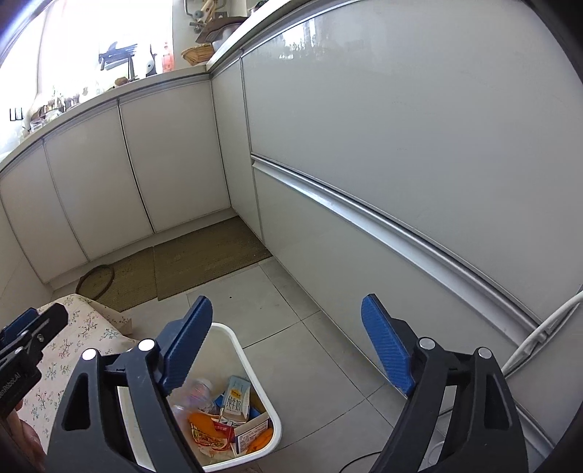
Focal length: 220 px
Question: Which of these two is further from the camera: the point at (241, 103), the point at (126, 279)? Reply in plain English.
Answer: The point at (126, 279) is the farther one.

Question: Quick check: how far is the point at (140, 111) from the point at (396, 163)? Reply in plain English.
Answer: Looks like 925mm.

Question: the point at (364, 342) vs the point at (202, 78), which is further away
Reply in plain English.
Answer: The more distant is the point at (202, 78).

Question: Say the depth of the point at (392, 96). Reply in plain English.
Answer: 189mm.

